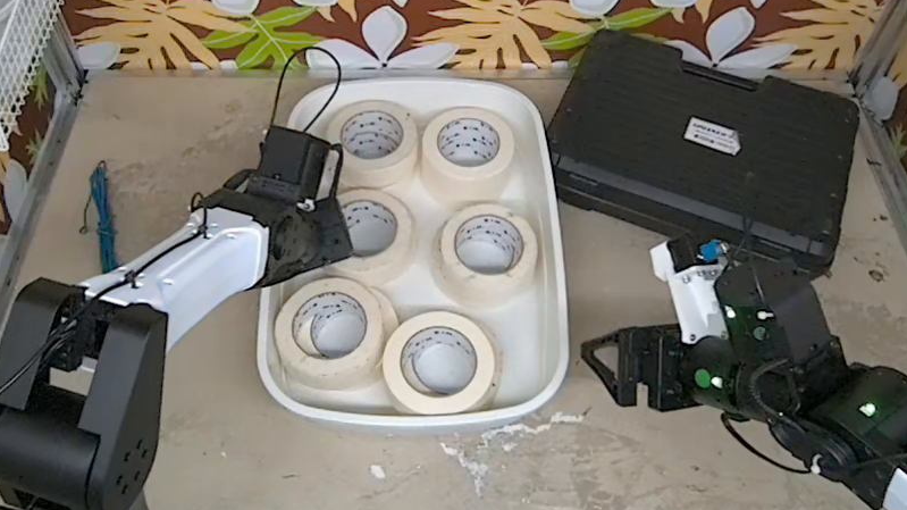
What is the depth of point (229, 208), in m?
0.687
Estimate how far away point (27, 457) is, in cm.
48.7
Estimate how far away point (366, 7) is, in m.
1.189
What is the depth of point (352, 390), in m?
0.905
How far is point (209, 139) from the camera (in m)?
1.172
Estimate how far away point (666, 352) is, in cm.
68.9
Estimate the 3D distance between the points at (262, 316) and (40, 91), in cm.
56.9
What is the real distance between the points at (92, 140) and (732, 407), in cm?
91.1
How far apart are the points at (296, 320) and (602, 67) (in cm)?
55.1
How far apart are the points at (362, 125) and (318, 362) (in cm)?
35.4
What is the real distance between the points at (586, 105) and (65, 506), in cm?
79.9
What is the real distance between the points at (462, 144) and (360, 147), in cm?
13.8
